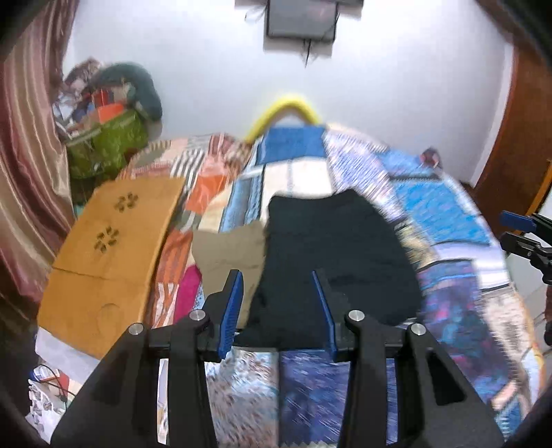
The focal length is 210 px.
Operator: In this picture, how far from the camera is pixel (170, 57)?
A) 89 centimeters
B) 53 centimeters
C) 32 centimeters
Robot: A
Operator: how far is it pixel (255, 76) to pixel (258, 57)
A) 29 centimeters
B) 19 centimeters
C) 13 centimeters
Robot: C
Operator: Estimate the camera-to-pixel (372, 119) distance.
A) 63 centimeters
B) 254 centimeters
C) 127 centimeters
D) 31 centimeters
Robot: C
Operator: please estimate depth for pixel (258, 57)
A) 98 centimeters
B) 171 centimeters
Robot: A
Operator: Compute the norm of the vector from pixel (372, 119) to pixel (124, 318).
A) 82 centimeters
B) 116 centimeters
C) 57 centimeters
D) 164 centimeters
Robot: D
